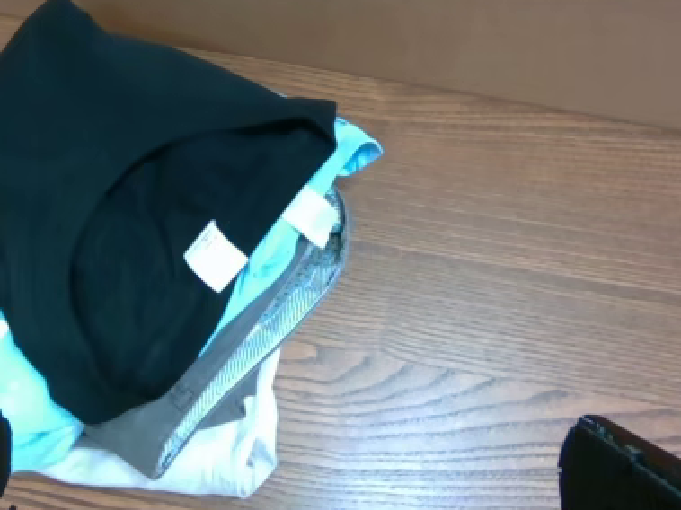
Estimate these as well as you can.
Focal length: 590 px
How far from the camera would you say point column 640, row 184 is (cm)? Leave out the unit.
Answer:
52.9
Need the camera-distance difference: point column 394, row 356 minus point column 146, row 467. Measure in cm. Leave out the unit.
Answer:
10.0
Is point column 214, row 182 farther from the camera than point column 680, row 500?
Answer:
yes
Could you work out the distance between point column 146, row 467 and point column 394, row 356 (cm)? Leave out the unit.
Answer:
19.0
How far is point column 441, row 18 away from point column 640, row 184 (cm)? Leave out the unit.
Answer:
23.3
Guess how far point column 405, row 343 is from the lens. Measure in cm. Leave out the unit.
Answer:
44.6
